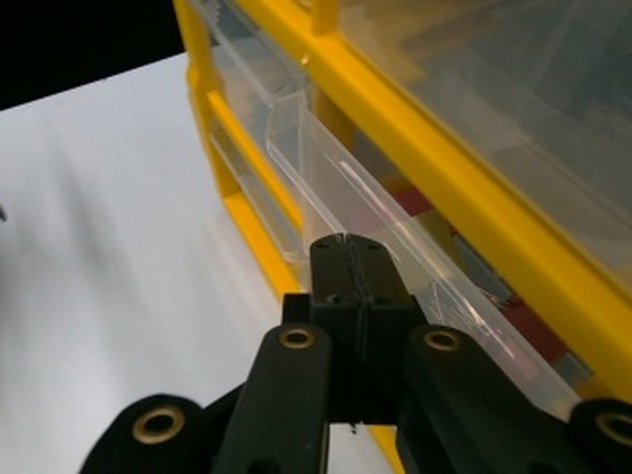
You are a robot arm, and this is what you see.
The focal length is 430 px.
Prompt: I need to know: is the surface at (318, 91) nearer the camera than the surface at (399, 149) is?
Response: no

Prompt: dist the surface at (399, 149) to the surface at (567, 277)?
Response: 4.6 centimeters

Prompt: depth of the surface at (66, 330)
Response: 29.9 centimeters

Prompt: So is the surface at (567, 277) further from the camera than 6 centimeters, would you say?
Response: yes

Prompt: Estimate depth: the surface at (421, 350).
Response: 6.9 centimeters

